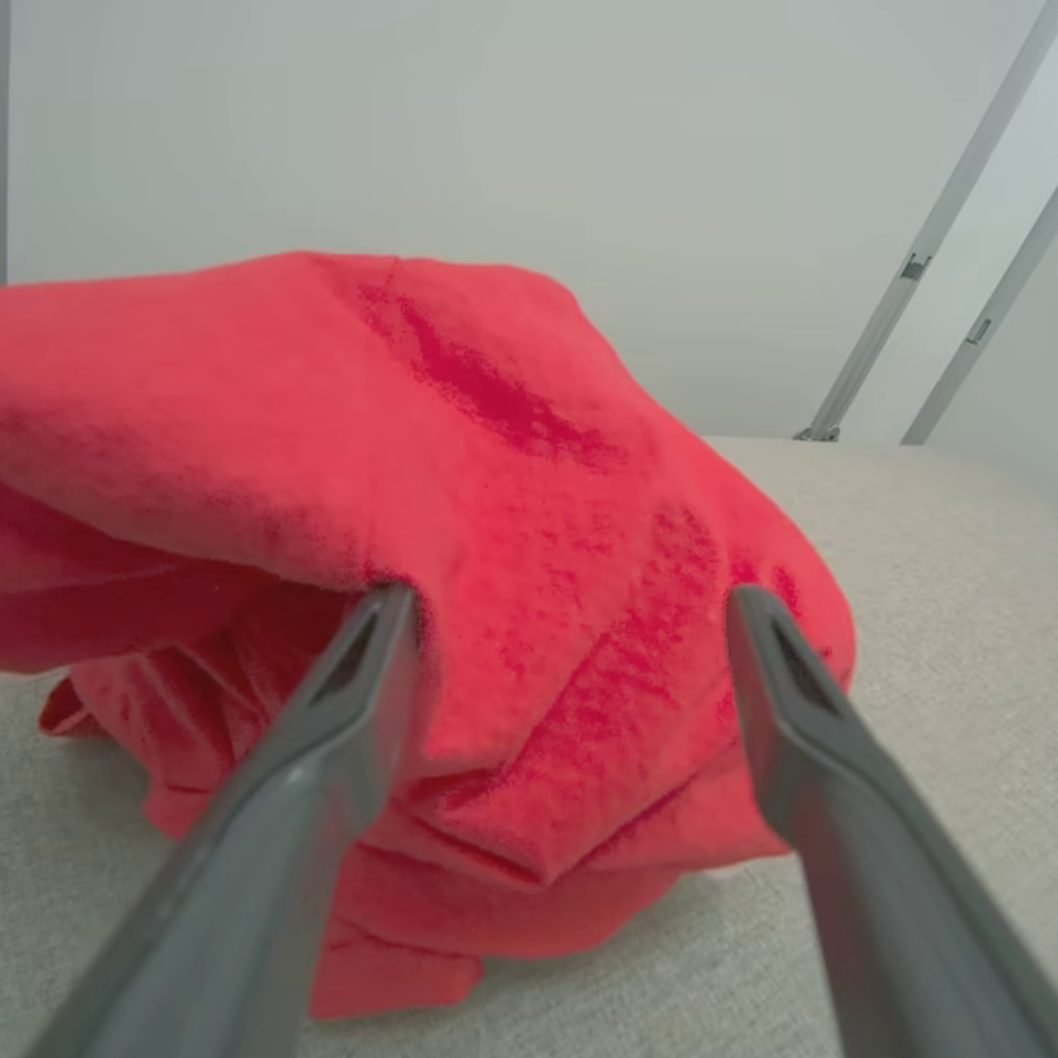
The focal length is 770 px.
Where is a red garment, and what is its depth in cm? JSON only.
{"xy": [102, 472], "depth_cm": 9.3}
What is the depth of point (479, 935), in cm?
15.8
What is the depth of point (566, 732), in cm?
12.9
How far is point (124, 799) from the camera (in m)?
0.190
